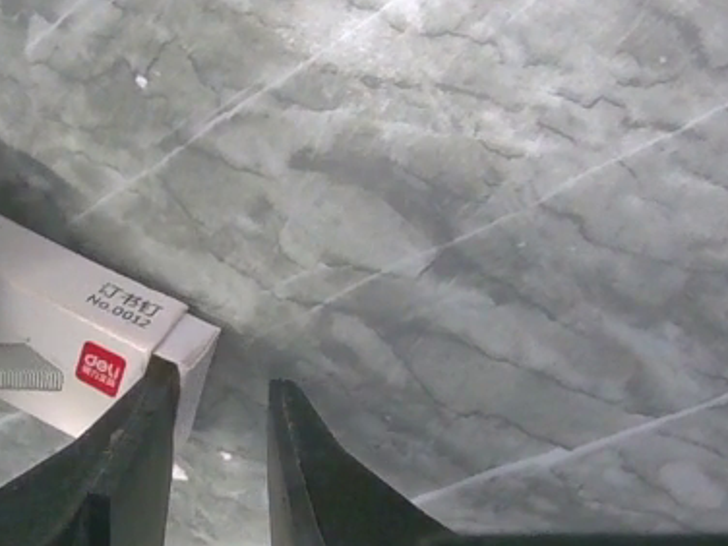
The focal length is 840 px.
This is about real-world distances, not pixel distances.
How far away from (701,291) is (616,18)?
40mm

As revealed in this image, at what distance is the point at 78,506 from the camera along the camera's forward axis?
0.081 metres

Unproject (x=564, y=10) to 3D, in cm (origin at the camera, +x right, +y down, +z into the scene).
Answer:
(2.6, -3.4, 11.5)

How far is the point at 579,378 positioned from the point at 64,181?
9.6 centimetres

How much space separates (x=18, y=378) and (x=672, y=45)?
12.1 cm

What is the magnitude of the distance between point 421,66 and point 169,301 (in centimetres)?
6.1

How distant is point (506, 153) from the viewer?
0.411 ft

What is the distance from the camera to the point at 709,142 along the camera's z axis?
0.117 metres

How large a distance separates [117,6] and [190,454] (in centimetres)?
8.9

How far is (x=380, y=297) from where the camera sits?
14.1 cm

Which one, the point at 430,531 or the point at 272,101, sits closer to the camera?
the point at 430,531

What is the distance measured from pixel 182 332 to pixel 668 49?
0.087 metres

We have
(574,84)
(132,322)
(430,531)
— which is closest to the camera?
(430,531)

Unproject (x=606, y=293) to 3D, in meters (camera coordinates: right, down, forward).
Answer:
(0.035, 0.003, 0.130)

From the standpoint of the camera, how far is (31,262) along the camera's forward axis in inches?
5.77

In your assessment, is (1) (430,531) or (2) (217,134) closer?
(1) (430,531)

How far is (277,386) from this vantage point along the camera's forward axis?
0.438 feet

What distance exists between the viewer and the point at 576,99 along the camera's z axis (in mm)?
119

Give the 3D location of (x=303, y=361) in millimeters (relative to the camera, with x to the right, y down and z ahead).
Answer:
(-11, 16, 151)

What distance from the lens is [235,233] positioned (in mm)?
144

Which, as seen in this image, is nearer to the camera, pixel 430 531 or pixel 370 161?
pixel 430 531

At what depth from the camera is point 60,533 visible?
0.073m

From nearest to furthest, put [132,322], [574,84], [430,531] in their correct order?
[430,531] < [574,84] < [132,322]
